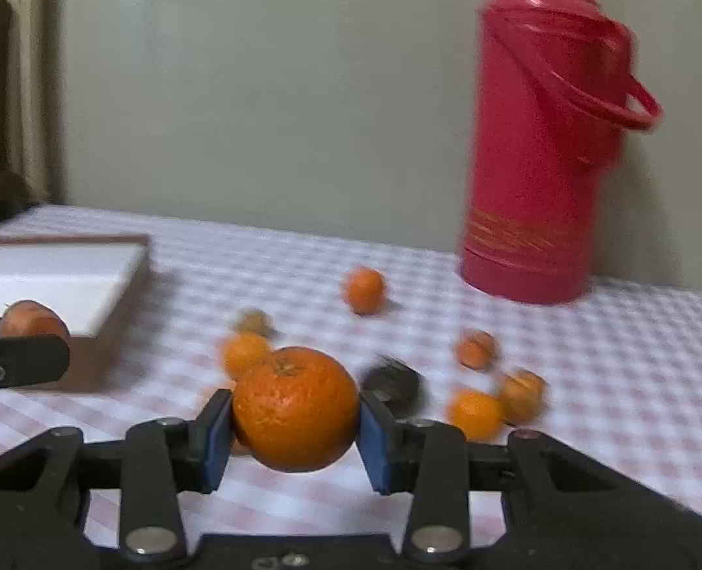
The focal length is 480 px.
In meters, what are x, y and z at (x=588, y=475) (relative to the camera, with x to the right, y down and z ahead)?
(0.044, 0.034, 0.076)

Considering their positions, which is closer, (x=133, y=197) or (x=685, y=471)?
(x=685, y=471)

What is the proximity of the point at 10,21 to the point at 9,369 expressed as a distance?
804 millimetres

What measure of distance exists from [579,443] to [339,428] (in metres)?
0.216

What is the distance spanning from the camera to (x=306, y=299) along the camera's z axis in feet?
1.439

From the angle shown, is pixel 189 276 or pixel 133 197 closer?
pixel 189 276

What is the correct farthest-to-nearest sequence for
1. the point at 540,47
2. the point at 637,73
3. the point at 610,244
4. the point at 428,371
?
1. the point at 610,244
2. the point at 637,73
3. the point at 540,47
4. the point at 428,371

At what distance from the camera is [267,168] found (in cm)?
64.5

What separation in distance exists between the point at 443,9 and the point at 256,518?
1.849 ft

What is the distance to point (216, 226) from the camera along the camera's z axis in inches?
24.59

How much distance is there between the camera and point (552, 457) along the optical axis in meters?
0.085

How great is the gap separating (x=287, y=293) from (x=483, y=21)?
333 millimetres

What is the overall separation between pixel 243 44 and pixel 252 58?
0.081 feet

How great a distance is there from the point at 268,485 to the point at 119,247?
1.025ft

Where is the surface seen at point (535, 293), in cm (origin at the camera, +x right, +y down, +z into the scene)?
(18.3, 0.8, 45.5)

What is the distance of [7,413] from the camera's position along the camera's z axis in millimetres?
243

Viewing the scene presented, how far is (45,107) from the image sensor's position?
27.27 inches

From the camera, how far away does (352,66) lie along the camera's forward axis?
568 mm

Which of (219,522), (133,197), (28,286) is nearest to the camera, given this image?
(219,522)

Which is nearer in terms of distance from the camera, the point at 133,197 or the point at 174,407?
the point at 174,407

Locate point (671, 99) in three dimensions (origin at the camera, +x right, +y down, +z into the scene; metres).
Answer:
(0.408, -0.228, 0.476)

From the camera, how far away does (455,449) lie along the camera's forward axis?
0.087 metres

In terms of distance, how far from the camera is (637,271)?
0.561 metres
